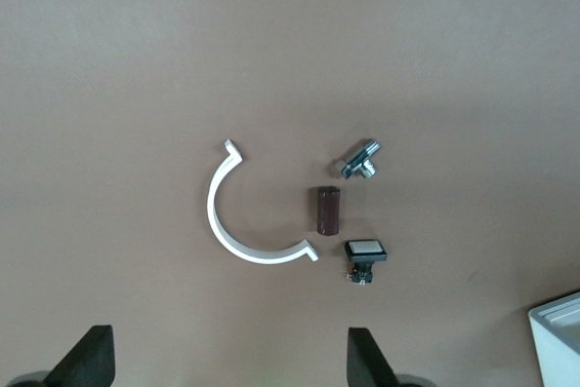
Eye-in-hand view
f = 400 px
<question>In this photo, is the white curved clamp at column 216, row 220 on the right or the left side of the gripper?</question>
<answer>left</answer>
<question>In the frame, are the jaws right or left of the brown block at column 326, row 210?</question>
<answer>left</answer>
<question>To reach the white-capped switch at column 365, row 253, does the white curved clamp at column 216, row 220 need to go left or right, judging by the image?</question>
<answer>right</answer>
<question>gripper left or right of the metal fitting at column 362, row 159?</question>
<answer>left</answer>
<question>Compared to the metal fitting at column 362, row 159, is the white-capped switch at column 365, row 253 down or up on screen?</question>
<answer>down</answer>
